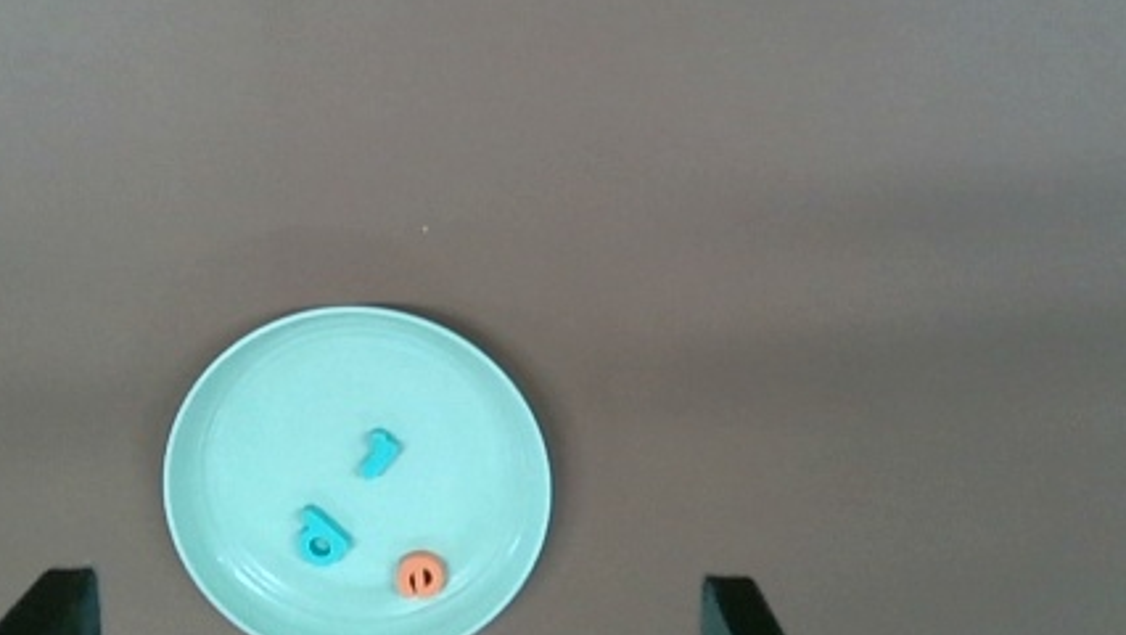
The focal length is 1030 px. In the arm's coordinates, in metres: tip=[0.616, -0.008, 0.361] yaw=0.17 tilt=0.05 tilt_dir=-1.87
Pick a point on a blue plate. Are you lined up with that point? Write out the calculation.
Blue plate: at (350, 440)
Going straight down, the gripper lands at: (463, 232)
Gap right in the image ≈ -0.062 m
Gap up in the image ≈ -0.110 m
Image right, in the arm's axes = (cos(yaw), sin(yaw)) = (cos(0.17), sin(0.17)) = (0.986, 0.169)
Image up, in the arm's axes = (-sin(yaw), cos(yaw)) = (-0.169, 0.986)
Move = gap right · image right + gap up · image up = -0.062 · (0.986, 0.169) + (-0.110) · (-0.169, 0.986) = (-0.043, -0.119) m
New position = tip + move = (0.616, -0.008) + (-0.043, -0.119) = (0.573, -0.127) m
Length of the move = √((-0.043)² + (-0.119)²) = 0.127 m
Lined up (within 0.02 m)? 0.127 ≥ 0.02, so no
